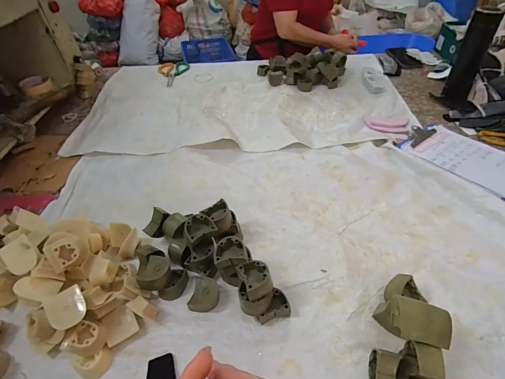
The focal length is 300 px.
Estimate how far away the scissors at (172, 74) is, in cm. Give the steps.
Edge pixels: (166, 86), (189, 64)
Real span parallel to the image plane ≈ 11.0 cm
Span in pixels = √((189 − 166)² + (86 − 64)²) = 32 px
Distance from the camera = focal length × real span / span in pixels = 300 × 11.0 / 32 = 103.1 cm
